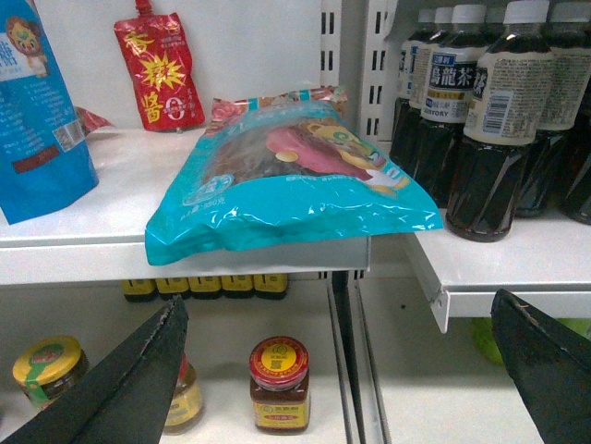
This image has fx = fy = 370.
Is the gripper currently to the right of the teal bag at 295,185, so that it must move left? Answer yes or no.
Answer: Yes
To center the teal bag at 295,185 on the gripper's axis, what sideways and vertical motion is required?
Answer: 1.3 cm left and 3.8 cm down
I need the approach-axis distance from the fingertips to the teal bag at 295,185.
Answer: 17.3 cm
